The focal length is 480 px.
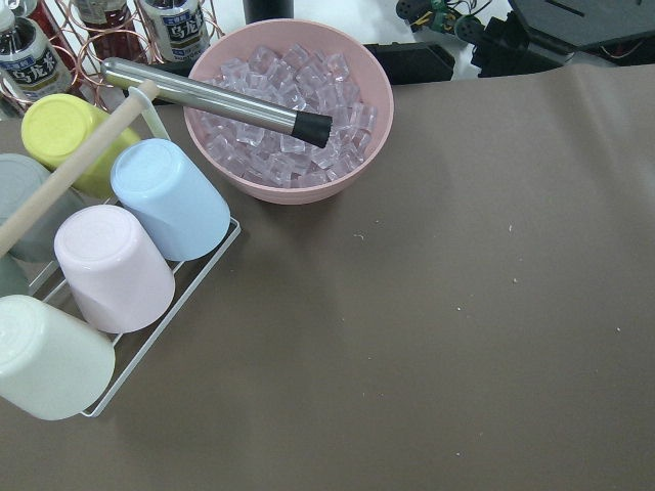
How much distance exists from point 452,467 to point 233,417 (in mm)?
206

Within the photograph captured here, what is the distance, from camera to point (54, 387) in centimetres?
31.6

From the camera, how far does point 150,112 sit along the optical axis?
1.199 ft

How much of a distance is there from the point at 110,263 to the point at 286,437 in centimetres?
22.7

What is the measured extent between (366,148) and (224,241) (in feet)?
0.573

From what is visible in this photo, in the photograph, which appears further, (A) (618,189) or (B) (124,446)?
(A) (618,189)

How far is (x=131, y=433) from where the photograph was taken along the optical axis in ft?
1.406

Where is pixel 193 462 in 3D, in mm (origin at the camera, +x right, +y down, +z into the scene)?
(-119, 191, 423)

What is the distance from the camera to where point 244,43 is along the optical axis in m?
0.490

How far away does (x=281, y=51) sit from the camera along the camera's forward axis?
0.510 m

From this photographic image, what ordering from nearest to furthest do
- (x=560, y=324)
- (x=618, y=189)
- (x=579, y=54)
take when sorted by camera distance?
1. (x=560, y=324)
2. (x=618, y=189)
3. (x=579, y=54)

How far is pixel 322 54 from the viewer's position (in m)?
0.506

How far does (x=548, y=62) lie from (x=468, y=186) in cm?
22.4

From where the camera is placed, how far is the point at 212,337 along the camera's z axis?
464 mm

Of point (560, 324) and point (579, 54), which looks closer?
point (560, 324)

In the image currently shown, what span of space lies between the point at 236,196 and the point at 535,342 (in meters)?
0.346

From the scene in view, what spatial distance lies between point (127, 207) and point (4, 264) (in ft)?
0.335

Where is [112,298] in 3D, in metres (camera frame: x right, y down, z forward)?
(-0.154, 0.036, 0.339)

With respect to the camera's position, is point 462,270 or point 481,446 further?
point 462,270

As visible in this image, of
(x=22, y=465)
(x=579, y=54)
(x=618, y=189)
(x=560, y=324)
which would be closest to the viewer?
(x=22, y=465)

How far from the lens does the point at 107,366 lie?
35.7 cm

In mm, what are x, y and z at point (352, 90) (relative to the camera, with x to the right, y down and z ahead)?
(26, -168, 506)

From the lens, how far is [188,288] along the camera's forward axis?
0.471 meters
